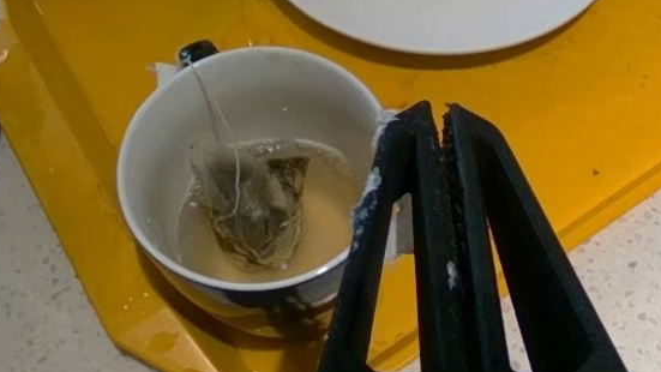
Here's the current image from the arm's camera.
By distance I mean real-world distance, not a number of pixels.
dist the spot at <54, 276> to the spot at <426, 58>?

7.9 in.

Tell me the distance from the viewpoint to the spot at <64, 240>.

12.8 in.

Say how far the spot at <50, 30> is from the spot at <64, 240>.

5.3 in.

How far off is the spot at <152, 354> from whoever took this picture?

12.0 in.

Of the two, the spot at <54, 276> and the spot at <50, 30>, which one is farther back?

The spot at <50, 30>.

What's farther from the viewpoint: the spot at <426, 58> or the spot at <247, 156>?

The spot at <426, 58>.

